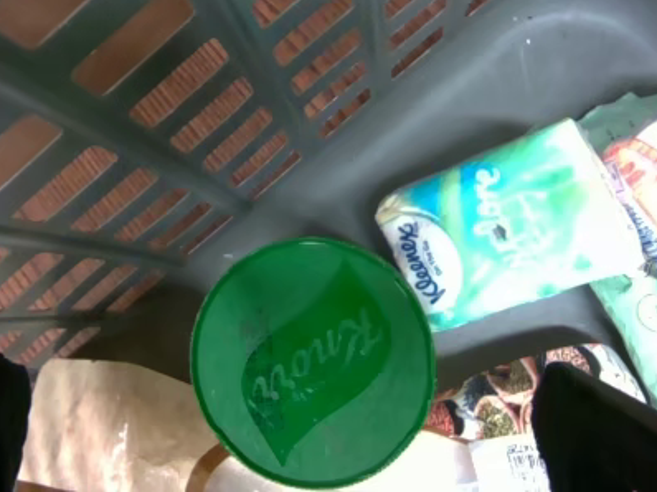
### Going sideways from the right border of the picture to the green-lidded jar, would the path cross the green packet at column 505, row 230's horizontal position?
yes

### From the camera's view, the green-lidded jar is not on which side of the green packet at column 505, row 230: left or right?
right

